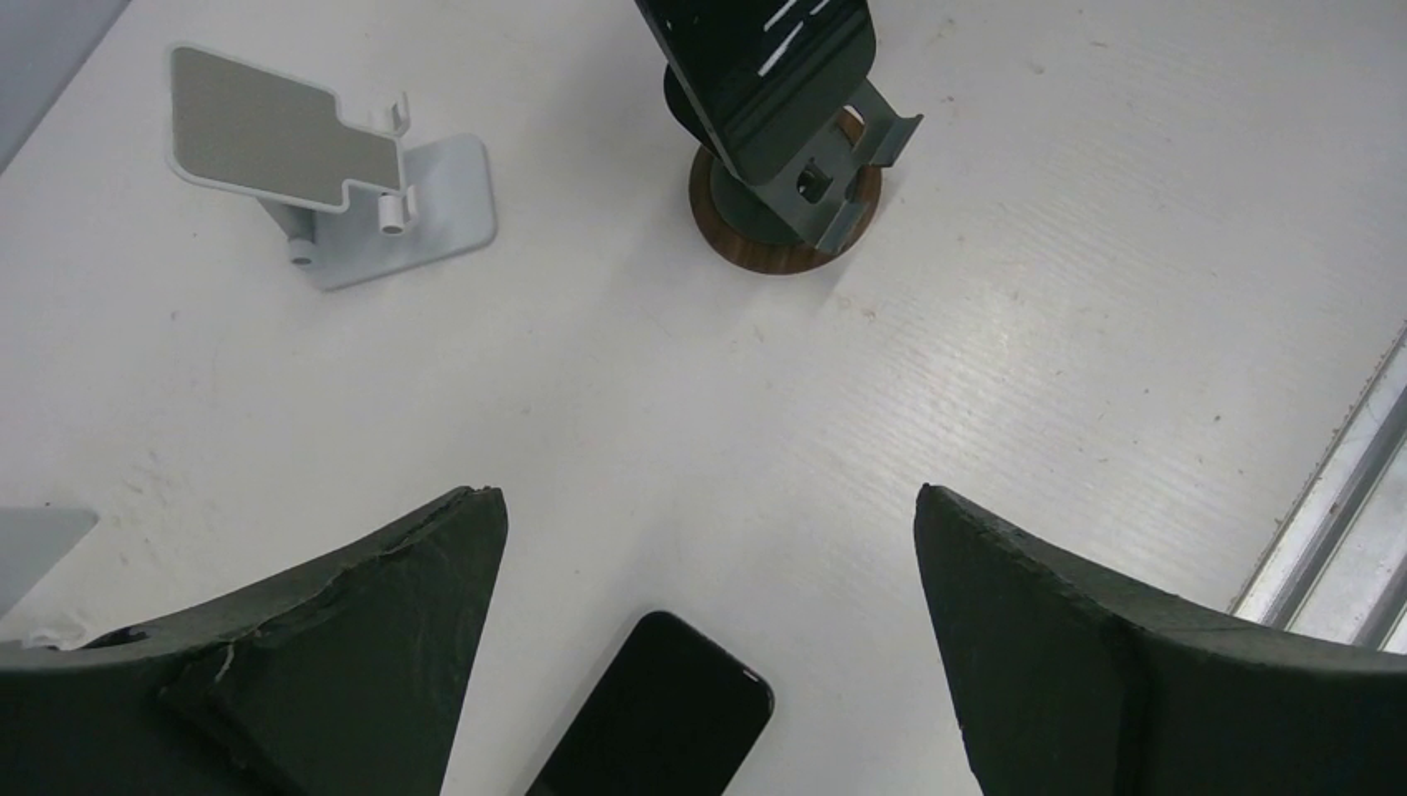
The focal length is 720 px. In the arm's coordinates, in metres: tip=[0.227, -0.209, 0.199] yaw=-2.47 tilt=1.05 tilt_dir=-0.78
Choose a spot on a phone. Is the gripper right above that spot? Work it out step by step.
Phone: at (676, 712)
Spot straight below the gripper: (790, 509)
Gap right in the image ≈ -0.050 m
Gap up in the image ≈ -0.088 m
Image right, in the arm's axes = (cos(yaw), sin(yaw)) = (cos(-2.47), sin(-2.47)) = (-0.783, -0.622)
Image up, in the arm's axes = (-sin(yaw), cos(yaw)) = (0.622, -0.783)
Move = gap right × image right + gap up × image up = -0.050 × (-0.783, -0.622) + (-0.088) × (0.622, -0.783) = (-0.016, 0.100) m
Target = tip + move = (0.227, -0.209) + (-0.016, 0.100) = (0.211, -0.109) m
Length of the move = √((-0.016)² + 0.100²) = 0.101 m
Lined up (within 0.02 m)? 0.101 ≥ 0.02, so no
